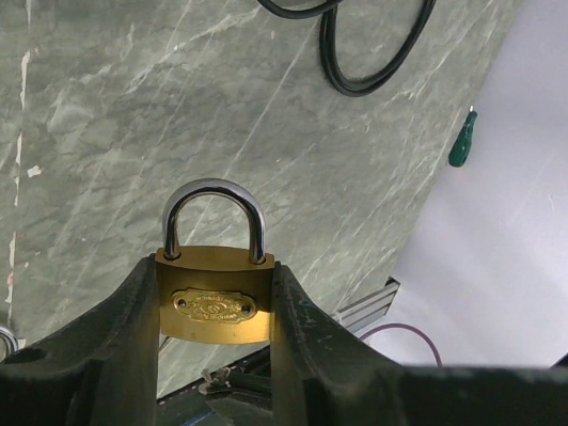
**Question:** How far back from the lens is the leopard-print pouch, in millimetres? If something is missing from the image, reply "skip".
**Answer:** skip

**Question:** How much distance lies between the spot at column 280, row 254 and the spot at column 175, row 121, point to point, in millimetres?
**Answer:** 218

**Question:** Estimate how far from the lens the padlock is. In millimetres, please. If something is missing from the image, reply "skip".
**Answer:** 140

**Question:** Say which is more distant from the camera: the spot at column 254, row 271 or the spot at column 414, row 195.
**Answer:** spot at column 414, row 195

